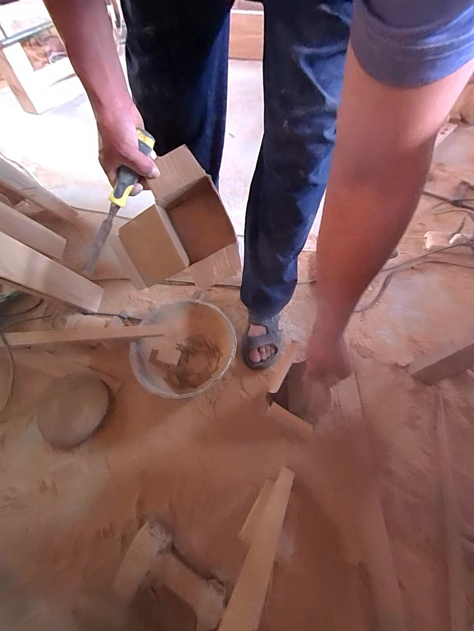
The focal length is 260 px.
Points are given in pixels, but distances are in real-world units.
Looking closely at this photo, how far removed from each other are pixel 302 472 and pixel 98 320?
2.219 feet

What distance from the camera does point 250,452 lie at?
2.014 ft

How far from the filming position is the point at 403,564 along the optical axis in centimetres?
50.7

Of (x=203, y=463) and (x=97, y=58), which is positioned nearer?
(x=97, y=58)

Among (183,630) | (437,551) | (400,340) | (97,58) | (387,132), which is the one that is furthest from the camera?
(400,340)

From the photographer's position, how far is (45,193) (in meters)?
0.842

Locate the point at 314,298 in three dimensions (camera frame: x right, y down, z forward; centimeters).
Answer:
(24.6, -5.3, 83.9)

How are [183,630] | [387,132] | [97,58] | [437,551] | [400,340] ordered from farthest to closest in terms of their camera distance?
[400,340] > [437,551] > [183,630] > [97,58] > [387,132]

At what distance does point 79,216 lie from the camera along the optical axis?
101.0cm

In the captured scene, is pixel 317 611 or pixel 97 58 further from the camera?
pixel 317 611

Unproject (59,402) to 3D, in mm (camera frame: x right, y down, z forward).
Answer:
(-438, 215, 647)

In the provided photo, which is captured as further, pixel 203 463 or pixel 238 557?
pixel 203 463

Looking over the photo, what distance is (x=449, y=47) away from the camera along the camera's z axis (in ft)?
0.454

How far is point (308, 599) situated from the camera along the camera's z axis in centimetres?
47.4

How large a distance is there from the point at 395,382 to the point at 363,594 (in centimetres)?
44.2

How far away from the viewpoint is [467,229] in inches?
35.66

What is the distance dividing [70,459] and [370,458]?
686mm

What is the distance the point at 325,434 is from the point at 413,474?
19.8cm

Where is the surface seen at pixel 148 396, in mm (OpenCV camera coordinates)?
(-223, 204, 662)

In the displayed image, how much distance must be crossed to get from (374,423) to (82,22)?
87.9 cm

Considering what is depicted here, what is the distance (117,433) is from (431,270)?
1.102 m

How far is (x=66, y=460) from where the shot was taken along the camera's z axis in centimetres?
59.8

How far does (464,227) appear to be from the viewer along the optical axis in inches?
35.97
